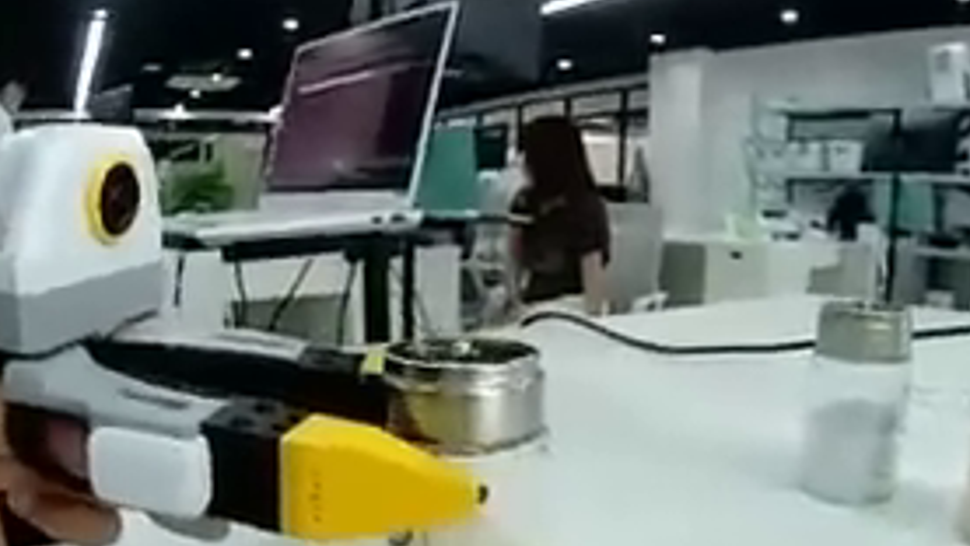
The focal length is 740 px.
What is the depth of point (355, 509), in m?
0.160
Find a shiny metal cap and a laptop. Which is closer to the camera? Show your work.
Shiny metal cap: pixel (470, 393), depth ≈ 17.8 cm
Laptop: pixel (344, 159), depth ≈ 81.6 cm
Depths: 17.8 < 81.6
Closer: shiny metal cap
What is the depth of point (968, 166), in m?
4.758
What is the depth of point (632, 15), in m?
5.601
